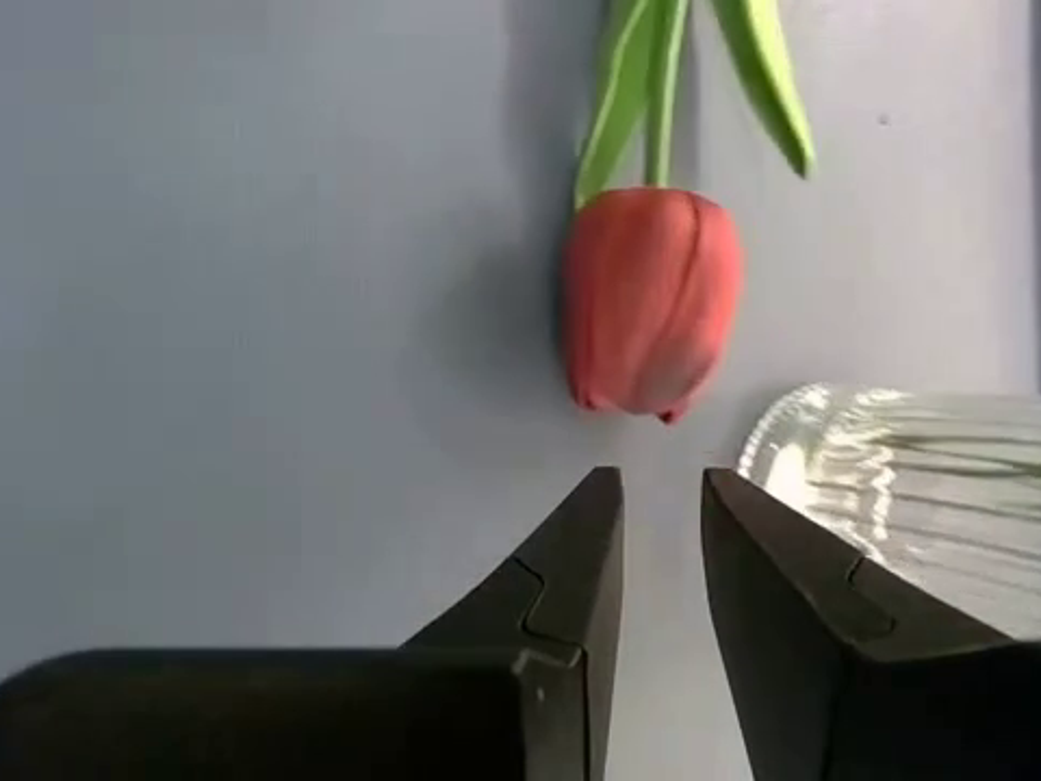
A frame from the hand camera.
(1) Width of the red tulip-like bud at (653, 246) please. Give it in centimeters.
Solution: 3.1 cm
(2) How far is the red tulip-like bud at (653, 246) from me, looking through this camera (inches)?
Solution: 4.8 in
